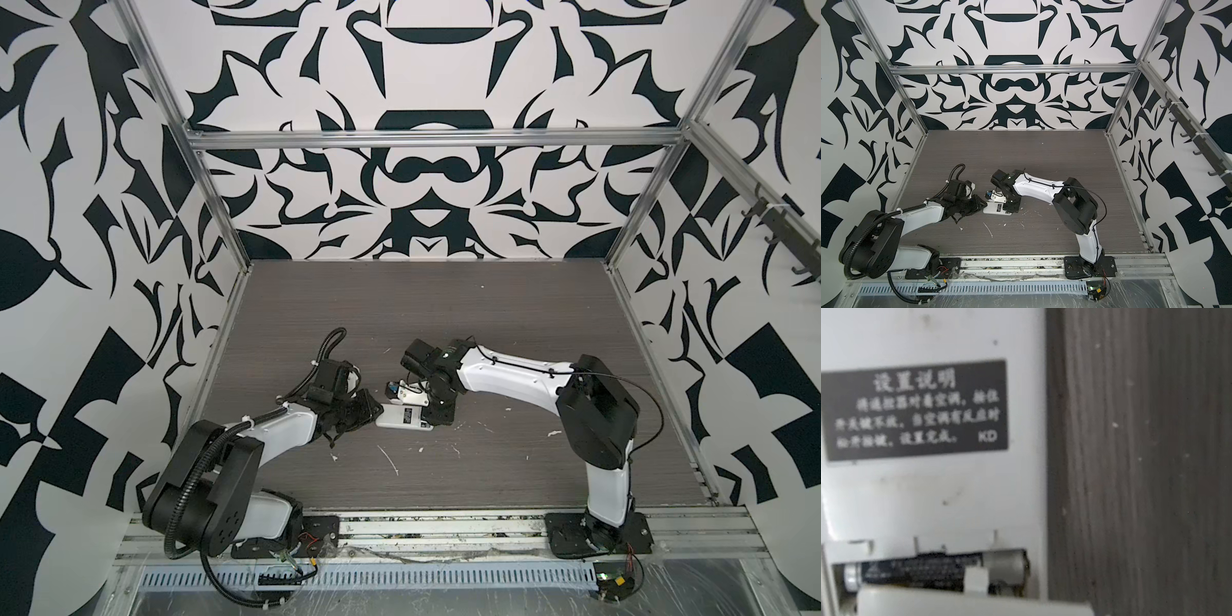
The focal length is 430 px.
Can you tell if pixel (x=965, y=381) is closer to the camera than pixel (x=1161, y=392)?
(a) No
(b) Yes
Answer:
(b)
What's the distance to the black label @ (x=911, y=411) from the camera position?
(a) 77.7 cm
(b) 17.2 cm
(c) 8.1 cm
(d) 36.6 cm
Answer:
(c)
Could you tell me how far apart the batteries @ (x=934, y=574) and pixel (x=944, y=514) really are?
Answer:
1.4 cm
